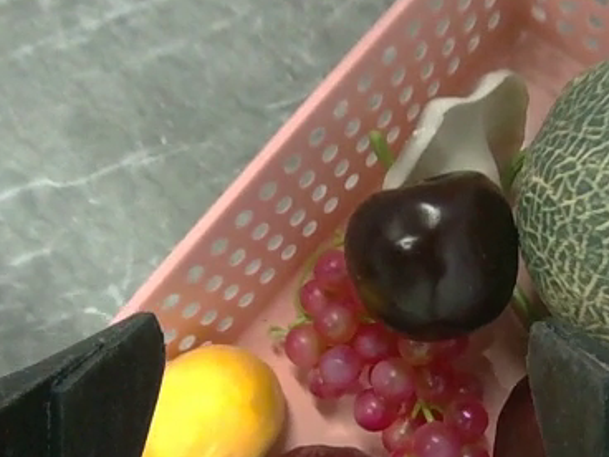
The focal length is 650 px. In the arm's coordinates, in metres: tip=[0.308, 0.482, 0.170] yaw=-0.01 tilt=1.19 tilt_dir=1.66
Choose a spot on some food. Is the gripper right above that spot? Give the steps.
Food: at (391, 353)
Spot straight below the gripper: (438, 375)
Error right in the picture ~ -0.019 m
Error up in the picture ~ 0.010 m
Picture right, in the arm's axes = (cos(yaw), sin(yaw)) = (cos(-0.01), sin(-0.01)) = (1.000, -0.010)
Picture up, in the arm's axes = (-sin(yaw), cos(yaw)) = (0.010, 1.000)
Move = error right * picture right + error up * picture up = -0.019 * (1.000, -0.010) + 0.010 * (0.010, 1.000) = (-0.019, 0.010) m
New position = tip + move = (0.308, 0.482) + (-0.019, 0.010) = (0.289, 0.492) m
Length of the move = sqrt((-0.019)**2 + 0.010**2) = 0.021 m
Lined up (within 0.02 m)? 0.021 >= 0.02, so no
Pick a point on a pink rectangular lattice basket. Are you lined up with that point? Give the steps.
Pink rectangular lattice basket: at (310, 168)
Spot straight below the gripper: (438, 375)
Error right in the picture ~ -0.048 m
Error up in the picture ~ 0.086 m
Picture right, in the arm's axes = (cos(yaw), sin(yaw)) = (cos(-0.01), sin(-0.01)) = (1.000, -0.010)
Picture up, in the arm's axes = (-sin(yaw), cos(yaw)) = (0.010, 1.000)
Move = error right * picture right + error up * picture up = -0.048 * (1.000, -0.010) + 0.086 * (0.010, 1.000) = (-0.047, 0.086) m
New position = tip + move = (0.308, 0.482) + (-0.047, 0.086) = (0.261, 0.568) m
Length of the move = sqrt((-0.047)**2 + 0.086**2) = 0.098 m
Lined up (within 0.02 m)? 0.098 >= 0.02, so no
